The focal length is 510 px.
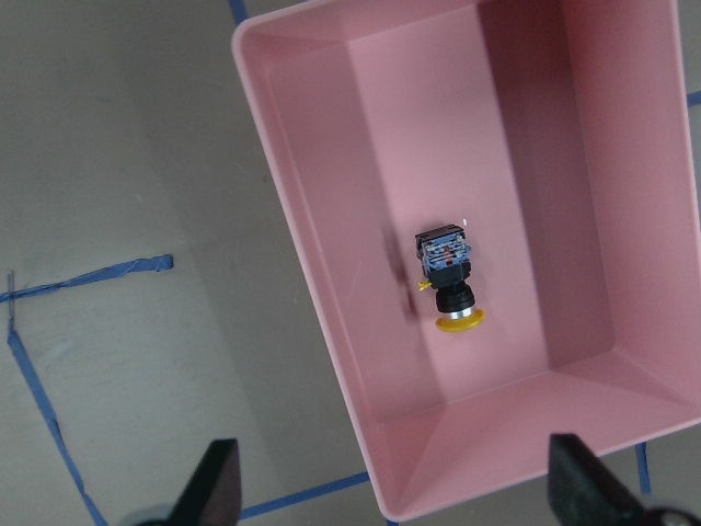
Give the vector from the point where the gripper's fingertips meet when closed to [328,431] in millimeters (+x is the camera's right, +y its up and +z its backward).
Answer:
(-32, -82, -268)

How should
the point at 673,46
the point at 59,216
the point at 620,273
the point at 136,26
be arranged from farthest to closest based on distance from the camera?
the point at 620,273 → the point at 59,216 → the point at 136,26 → the point at 673,46

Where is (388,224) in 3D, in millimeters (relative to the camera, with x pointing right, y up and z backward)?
(28, 31, -387)

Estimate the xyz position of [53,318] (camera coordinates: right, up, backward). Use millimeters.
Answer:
(-227, -41, -386)

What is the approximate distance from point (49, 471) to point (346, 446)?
0.24 metres

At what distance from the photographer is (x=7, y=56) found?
0.34 metres

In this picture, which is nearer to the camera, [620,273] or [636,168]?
[636,168]

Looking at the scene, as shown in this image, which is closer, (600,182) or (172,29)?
(172,29)

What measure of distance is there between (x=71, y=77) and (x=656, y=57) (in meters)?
0.37

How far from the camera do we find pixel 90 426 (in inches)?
16.13

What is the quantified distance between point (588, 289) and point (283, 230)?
25.4 cm

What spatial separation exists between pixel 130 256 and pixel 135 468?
0.595 feet

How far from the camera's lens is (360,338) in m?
0.41

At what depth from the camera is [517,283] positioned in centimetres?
41.1

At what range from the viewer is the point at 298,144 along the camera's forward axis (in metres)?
0.37

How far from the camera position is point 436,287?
37.4cm

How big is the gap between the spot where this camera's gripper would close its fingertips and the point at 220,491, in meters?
0.06

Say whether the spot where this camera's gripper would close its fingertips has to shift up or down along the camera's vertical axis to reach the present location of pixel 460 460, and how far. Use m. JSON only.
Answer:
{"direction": "down", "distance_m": 0.084}

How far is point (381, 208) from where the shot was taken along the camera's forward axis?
1.260 ft

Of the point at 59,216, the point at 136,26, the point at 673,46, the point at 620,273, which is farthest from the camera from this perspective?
the point at 620,273

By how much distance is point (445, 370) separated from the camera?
0.42m

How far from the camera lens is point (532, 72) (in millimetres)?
372

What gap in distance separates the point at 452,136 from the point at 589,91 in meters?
0.10

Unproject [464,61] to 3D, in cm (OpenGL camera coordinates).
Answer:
(8.1, 14.6, -36.5)

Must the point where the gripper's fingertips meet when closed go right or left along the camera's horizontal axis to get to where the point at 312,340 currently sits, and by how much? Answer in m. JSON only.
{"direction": "left", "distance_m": 0.044}
